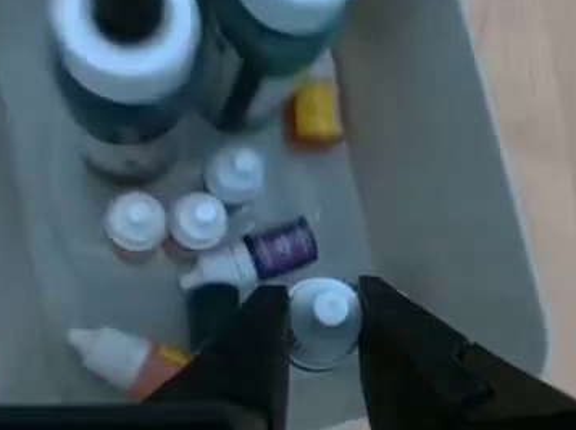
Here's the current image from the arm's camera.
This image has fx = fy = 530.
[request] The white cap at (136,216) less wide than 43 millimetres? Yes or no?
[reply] Yes
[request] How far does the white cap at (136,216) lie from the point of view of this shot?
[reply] 0.176 metres
